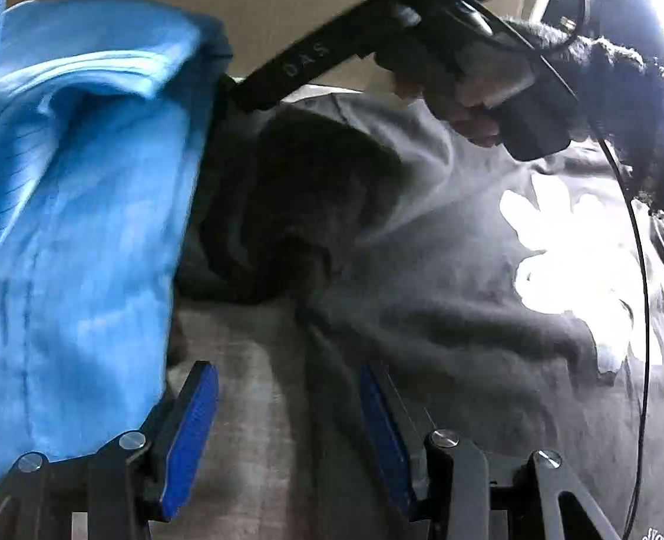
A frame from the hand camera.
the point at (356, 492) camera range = 14 cm.
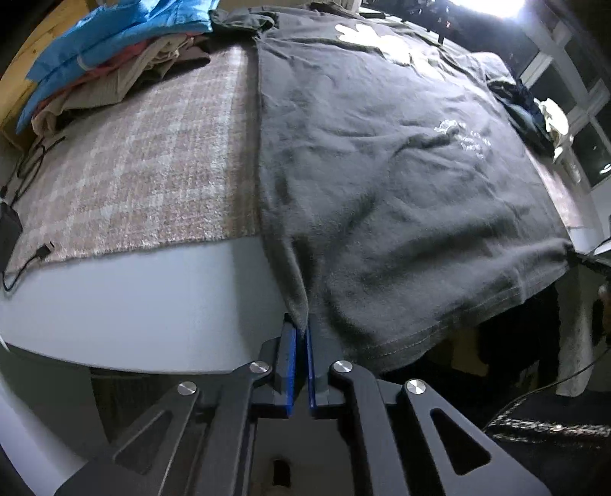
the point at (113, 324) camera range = 10 cm.
